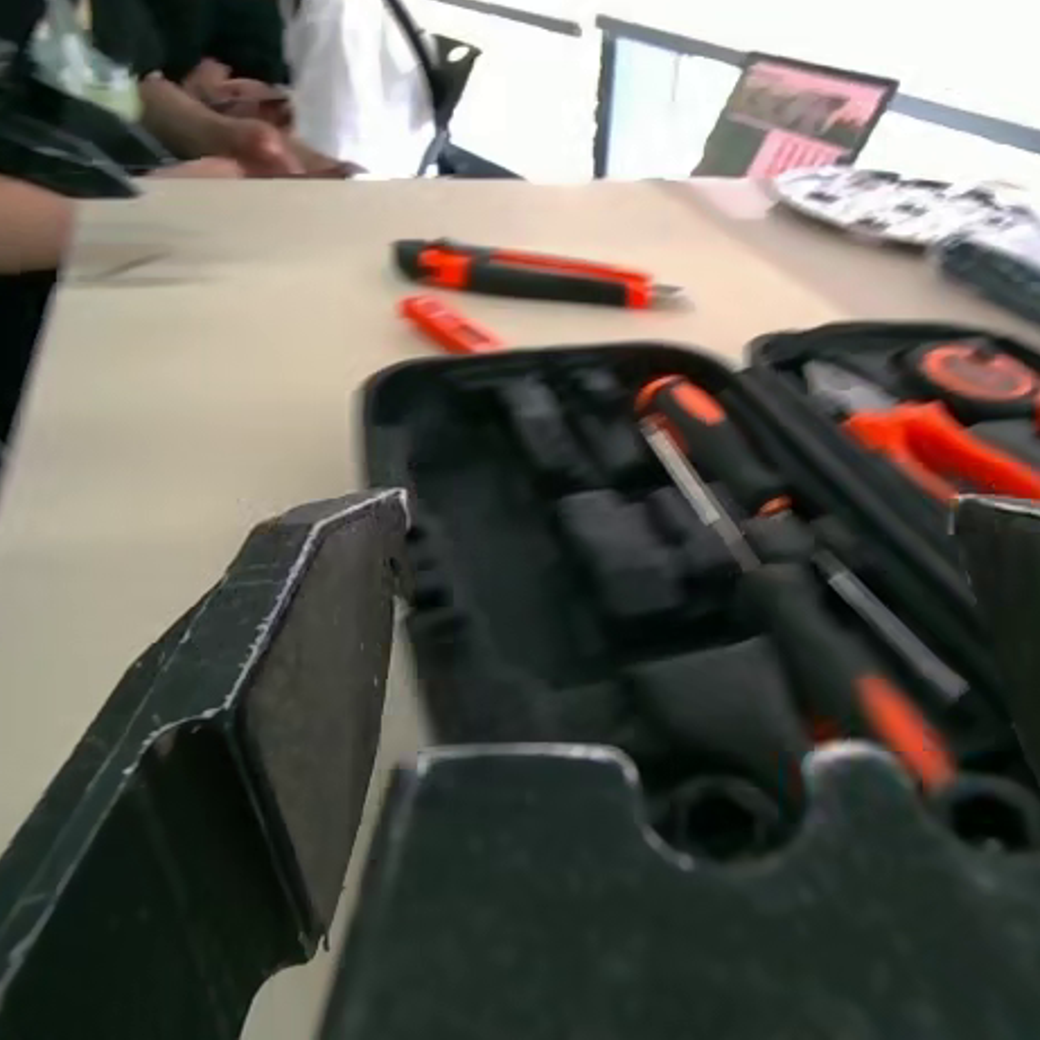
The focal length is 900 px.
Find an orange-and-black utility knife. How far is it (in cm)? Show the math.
Location: (441, 262)
Endpoints: (394, 257), (675, 296)
Size in pixels = √((675 - 394)² + (296 - 257)²) = 284 px
Real size ≈ 15.2 cm
Distance from the camera = focal length · real size / size in pixels = 900 · 15.2 / 284 = 48.2 cm
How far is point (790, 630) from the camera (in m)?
0.22
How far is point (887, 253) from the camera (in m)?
0.62
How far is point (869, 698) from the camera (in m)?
0.20
